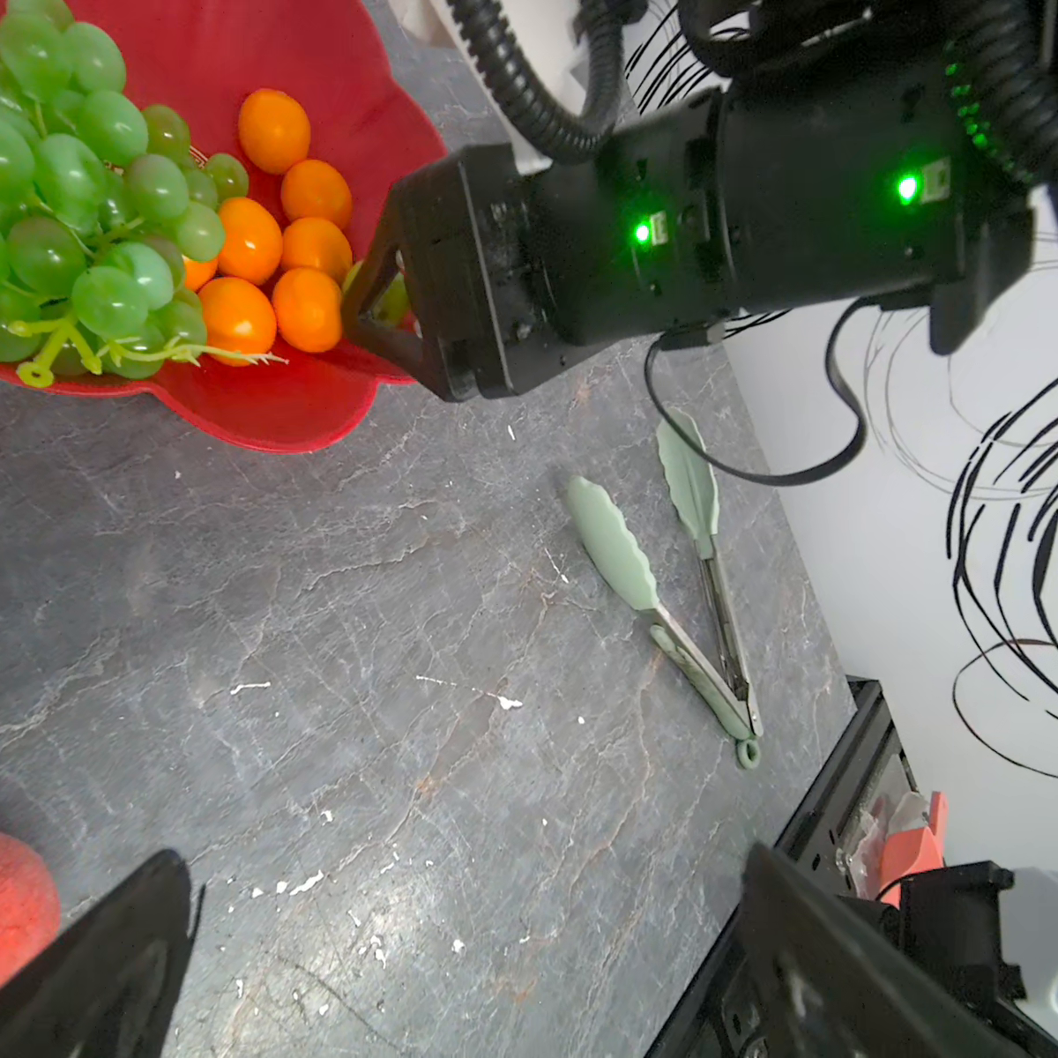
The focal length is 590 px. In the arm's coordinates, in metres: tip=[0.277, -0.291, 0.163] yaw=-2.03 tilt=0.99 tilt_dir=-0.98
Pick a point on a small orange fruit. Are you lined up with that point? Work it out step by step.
Small orange fruit: at (248, 258)
Spot straight below the gripper: (192, 818)
Offset right in the image ≈ -0.017 m (measured in the arm's xy plane; from this camera angle, the point appears right of the landing spot)
Offset up in the image ≈ 0.203 m
Image right, in the arm's axes = (cos(yaw), sin(yaw)) = (cos(-2.03), sin(-2.03)) = (-0.443, -0.896)
Image up, in the arm's axes = (-sin(yaw), cos(yaw)) = (0.896, -0.443)
Move = offset right · image right + offset up · image up = -0.017 · (-0.443, -0.896) + 0.203 · (0.896, -0.443) = (0.189, -0.075) m
New position = tip + move = (0.277, -0.291) + (0.189, -0.075) = (0.466, -0.366) m
Distance to move = √(0.189² + (-0.075)²) = 0.203 m
Lined up (within 0.02 m)? 0.203 ≥ 0.02, so no
